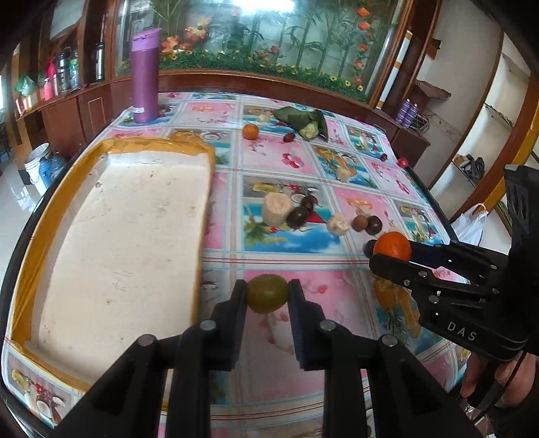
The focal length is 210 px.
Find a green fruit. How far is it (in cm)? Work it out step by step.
Pixel: (266, 289)
Opposite edges: (267, 274), (267, 313)
Size in the image = 313 - 274 = 39 px
Physical size ≈ 2.3 cm
Depth = focal length × physical size / size in the image = 210 × 2.3 / 39 = 12.4 cm
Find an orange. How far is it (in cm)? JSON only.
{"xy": [391, 244], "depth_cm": 14.8}
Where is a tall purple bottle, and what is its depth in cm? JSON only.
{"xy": [407, 104], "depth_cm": 100.9}
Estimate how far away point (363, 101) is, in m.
1.131
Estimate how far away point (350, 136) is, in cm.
49.4
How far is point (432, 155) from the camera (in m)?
1.182
